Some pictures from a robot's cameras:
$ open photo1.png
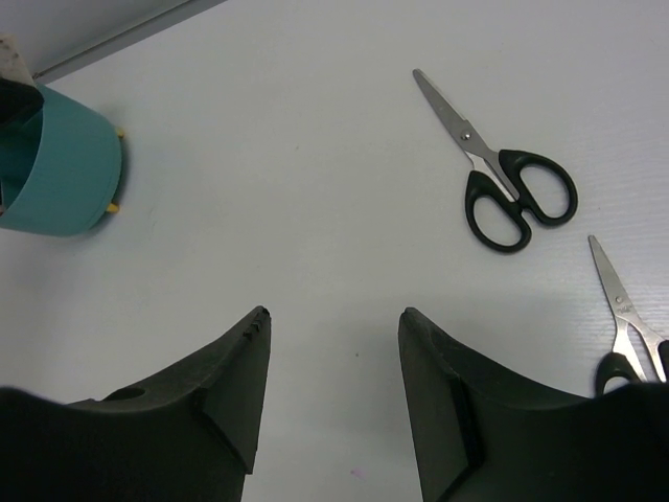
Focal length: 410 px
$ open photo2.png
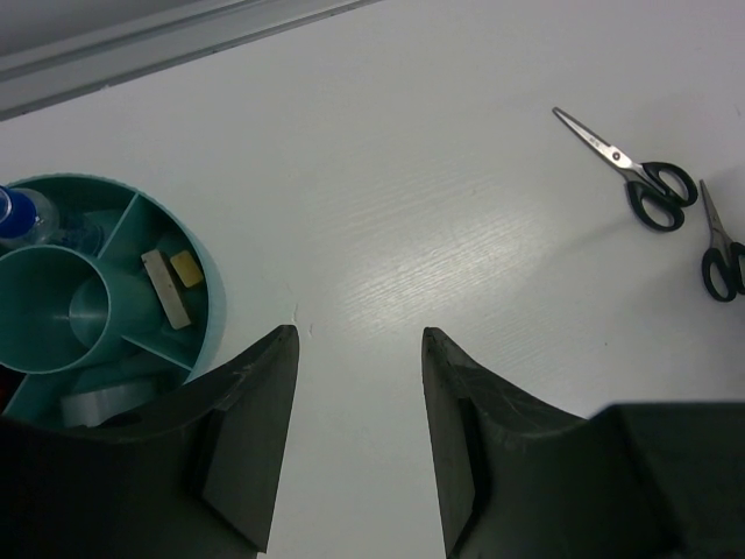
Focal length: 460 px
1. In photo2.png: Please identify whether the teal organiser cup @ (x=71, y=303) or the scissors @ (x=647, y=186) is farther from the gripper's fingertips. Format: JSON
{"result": "scissors"}
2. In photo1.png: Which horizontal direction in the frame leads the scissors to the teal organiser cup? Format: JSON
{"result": "left"}
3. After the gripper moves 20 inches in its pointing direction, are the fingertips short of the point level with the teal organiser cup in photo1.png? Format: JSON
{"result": false}
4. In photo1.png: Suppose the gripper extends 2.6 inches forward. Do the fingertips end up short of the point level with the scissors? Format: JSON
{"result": true}
